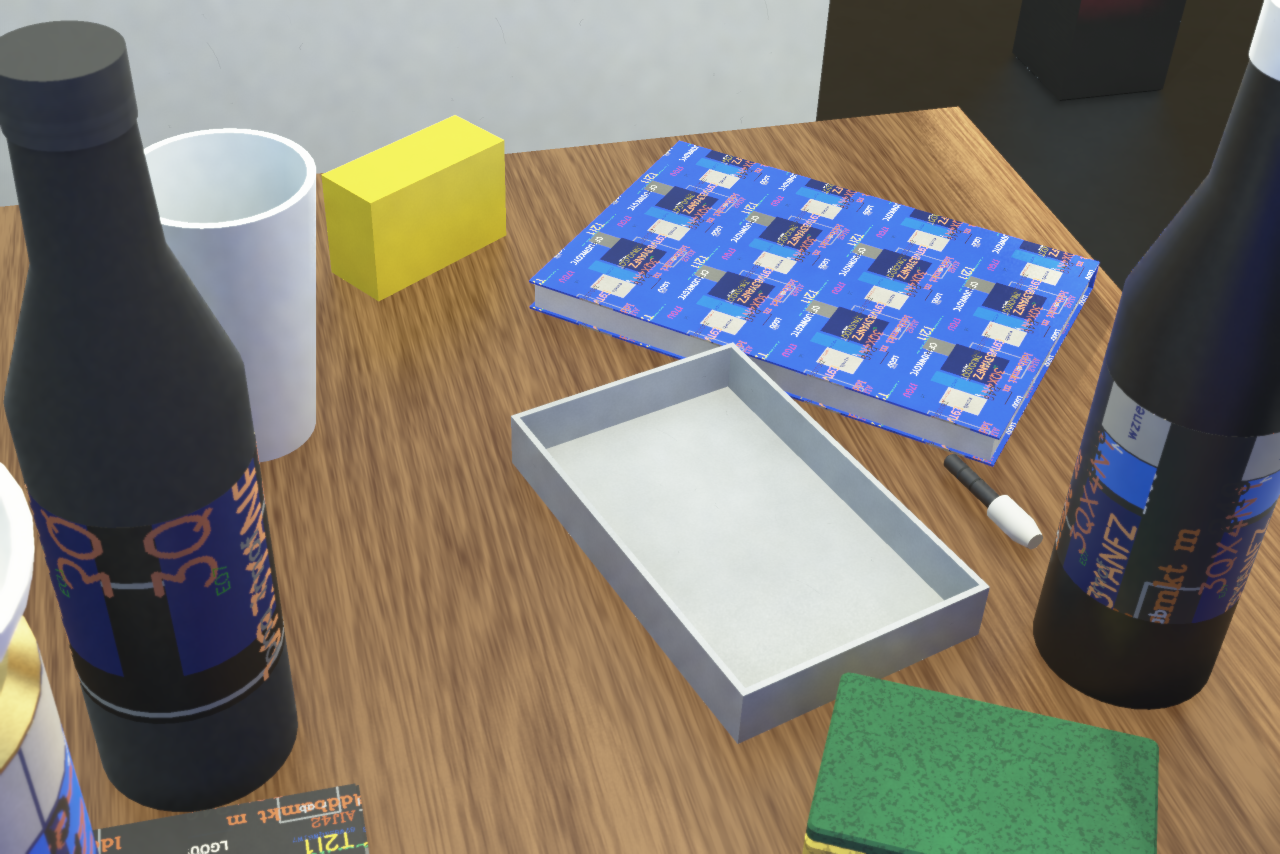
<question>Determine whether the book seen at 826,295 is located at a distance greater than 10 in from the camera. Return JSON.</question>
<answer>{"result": true}</answer>
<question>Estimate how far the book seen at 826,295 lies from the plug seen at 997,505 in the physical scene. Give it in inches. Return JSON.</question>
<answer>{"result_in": 5.3}</answer>
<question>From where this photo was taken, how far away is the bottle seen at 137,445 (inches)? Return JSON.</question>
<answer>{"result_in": 15.4}</answer>
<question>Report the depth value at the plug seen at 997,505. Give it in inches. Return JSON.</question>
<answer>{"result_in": 22.9}</answer>
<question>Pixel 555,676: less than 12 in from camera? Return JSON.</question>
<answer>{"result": false}</answer>
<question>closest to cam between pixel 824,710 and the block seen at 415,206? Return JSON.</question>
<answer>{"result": "pixel 824,710"}</answer>
